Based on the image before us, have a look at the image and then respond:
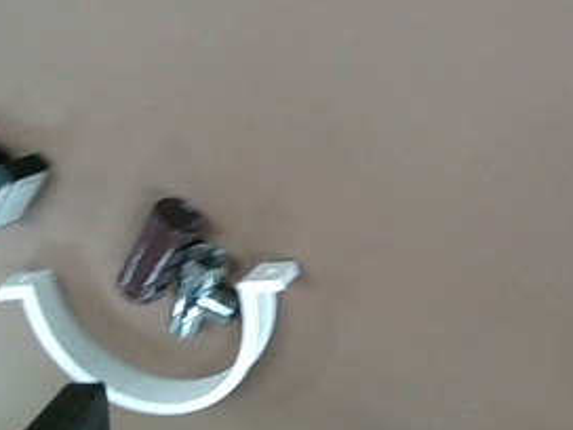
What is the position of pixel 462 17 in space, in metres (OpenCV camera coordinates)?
(0.086, -0.097, 0.387)

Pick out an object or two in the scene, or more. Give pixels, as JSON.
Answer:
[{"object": "white half-ring clamp", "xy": [165, 395]}]

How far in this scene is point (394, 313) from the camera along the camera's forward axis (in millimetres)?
471

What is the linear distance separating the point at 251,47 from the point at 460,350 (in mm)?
206

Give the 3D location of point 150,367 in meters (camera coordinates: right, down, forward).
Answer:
(-0.085, 0.097, 0.557)

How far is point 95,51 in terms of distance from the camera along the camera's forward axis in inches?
18.69

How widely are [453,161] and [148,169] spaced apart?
183 mm

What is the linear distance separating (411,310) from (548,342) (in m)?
0.078

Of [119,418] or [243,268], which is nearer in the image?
[243,268]

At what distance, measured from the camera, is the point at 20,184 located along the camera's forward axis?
0.509 meters

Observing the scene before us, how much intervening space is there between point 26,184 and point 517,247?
11.49 inches

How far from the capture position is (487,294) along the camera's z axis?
17.48 inches

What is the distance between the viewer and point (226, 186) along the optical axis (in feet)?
1.571

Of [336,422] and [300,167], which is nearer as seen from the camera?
[300,167]

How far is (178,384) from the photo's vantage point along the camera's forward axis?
54.8 cm

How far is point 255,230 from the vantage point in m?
0.484

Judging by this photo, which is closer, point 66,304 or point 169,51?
point 169,51

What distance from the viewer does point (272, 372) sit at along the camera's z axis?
52.1 centimetres
